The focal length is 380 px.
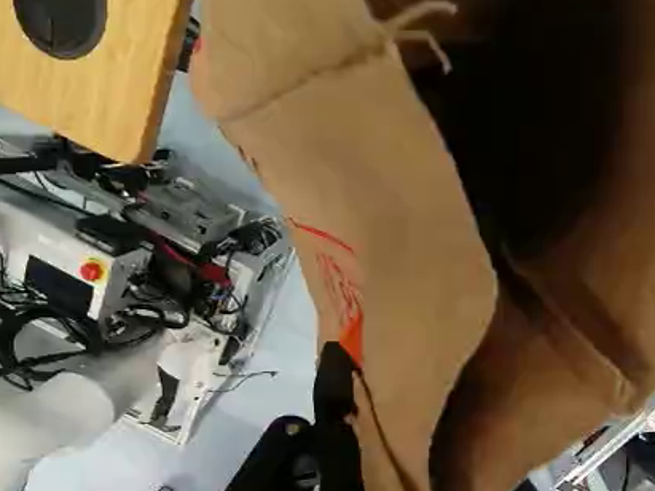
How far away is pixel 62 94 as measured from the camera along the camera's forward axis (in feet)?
1.292

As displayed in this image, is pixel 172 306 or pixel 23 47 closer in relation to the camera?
pixel 23 47

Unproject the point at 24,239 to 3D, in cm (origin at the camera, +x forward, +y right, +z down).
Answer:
(67.1, -47.5, -0.7)

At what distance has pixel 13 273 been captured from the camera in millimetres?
707

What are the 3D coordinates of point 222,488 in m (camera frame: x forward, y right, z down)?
(1.521, -0.413, 0.966)

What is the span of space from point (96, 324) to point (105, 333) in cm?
2.7

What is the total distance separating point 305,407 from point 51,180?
38.44 inches

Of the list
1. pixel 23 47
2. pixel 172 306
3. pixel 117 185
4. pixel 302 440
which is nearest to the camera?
pixel 302 440

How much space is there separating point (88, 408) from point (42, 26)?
486 mm

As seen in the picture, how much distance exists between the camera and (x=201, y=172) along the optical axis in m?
1.149

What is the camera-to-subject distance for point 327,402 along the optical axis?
5.05 inches

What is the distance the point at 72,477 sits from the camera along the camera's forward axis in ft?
5.537

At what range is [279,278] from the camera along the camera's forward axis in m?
1.116

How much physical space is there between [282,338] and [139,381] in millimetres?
617

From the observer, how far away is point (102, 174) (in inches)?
33.45

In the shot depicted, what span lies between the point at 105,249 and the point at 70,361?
7.65 inches

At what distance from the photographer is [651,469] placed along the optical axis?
23.64 inches

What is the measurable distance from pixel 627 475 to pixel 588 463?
216 mm

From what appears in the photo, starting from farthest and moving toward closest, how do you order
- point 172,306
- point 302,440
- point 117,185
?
point 117,185
point 172,306
point 302,440

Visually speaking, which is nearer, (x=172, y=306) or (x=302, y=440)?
(x=302, y=440)

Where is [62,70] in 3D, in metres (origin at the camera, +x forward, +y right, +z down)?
(0.388, -0.237, -0.158)

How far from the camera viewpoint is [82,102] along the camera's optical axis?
1.287 feet

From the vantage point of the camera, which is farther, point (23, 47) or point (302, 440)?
point (23, 47)
